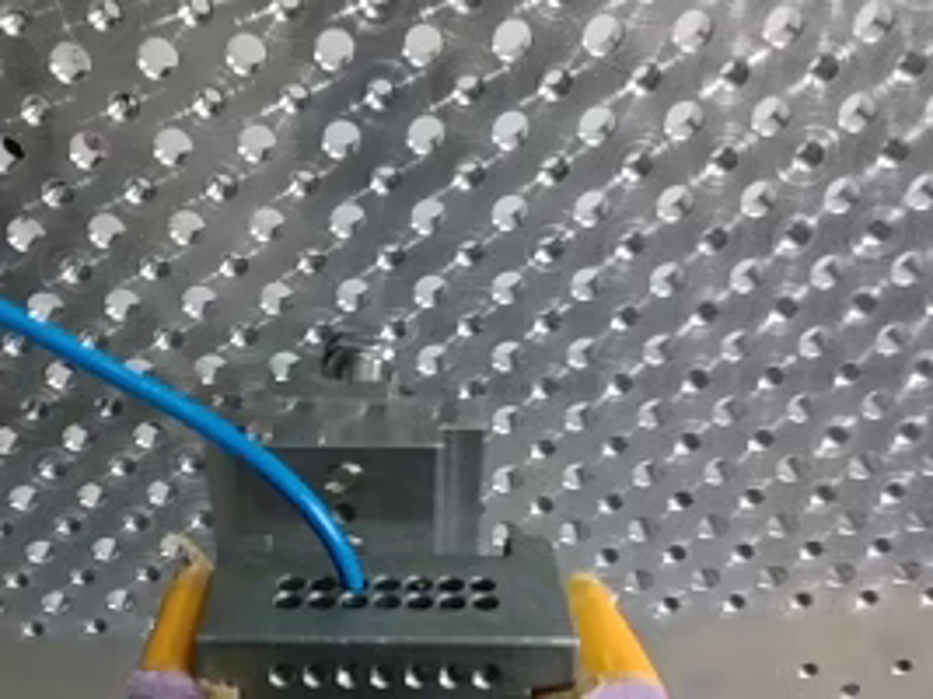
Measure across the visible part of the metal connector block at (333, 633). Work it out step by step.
Actual span ≈ 3.9 cm
Opposite edges: (204, 635), (570, 631)
Span in pixels = √((570 - 204)² + (635 - 631)²) = 366 px
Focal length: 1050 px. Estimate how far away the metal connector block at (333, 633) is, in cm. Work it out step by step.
Distance = focal length × actual span / span in pixels = 1050 × 3.9 / 366 = 11.2 cm
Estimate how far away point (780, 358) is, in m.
0.282
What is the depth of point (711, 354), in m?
0.281
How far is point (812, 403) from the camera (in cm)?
29.0
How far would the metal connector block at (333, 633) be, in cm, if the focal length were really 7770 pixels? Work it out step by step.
Distance = focal length × actual span / span in pixels = 7770 × 3.9 / 366 = 82.8 cm
